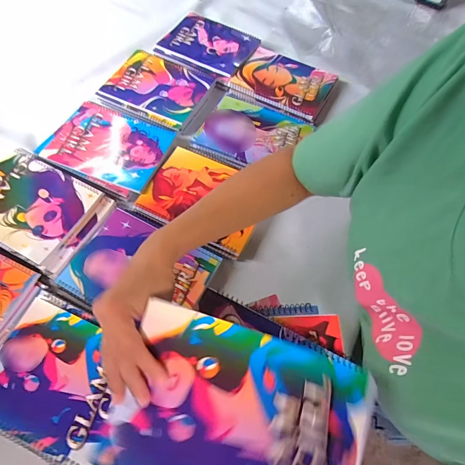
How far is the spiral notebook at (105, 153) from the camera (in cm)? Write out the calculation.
Edges: (62, 124), (156, 168)
Actual size: about 19.1 cm
Size in the image = sqrt((156 - 62)^2 + (168 - 124)^2) = 104 px
Focal length: about 310 px
Depth = focal length * actual size / size in the image = 310 * 19.1 / 104 = 56.9 cm
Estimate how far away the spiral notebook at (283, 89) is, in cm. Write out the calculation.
Edges: (239, 67), (326, 100)
Actual size: about 20.3 cm
Size in the image = sqrt((326 - 239)^2 + (100 - 67)^2) = 93 px
Depth = focal length * actual size / size in the image = 310 * 20.3 / 93 = 67.7 cm
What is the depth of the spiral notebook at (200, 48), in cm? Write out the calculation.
Edges: (154, 50), (260, 40)
Actual size: about 24.5 cm
Size in the image = sqrt((260 - 154)^2 + (50 - 40)^2) = 106 px
Depth = focal length * actual size / size in the image = 310 * 24.5 / 106 = 71.7 cm
